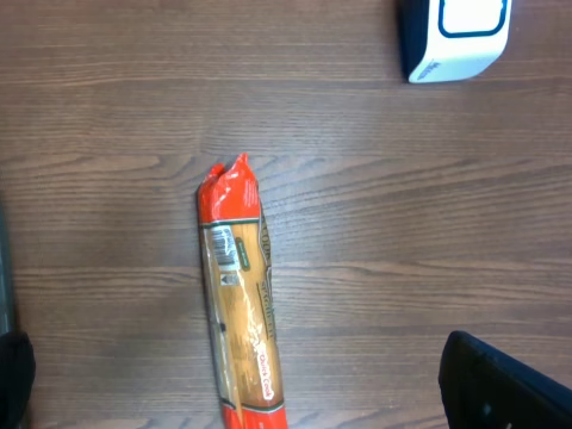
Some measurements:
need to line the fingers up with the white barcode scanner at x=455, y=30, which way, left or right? Easy: right.
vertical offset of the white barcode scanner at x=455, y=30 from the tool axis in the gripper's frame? The gripper should go 7.0 centimeters up.
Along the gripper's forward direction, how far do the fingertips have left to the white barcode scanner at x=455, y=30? 36.9 centimeters along the approach axis.
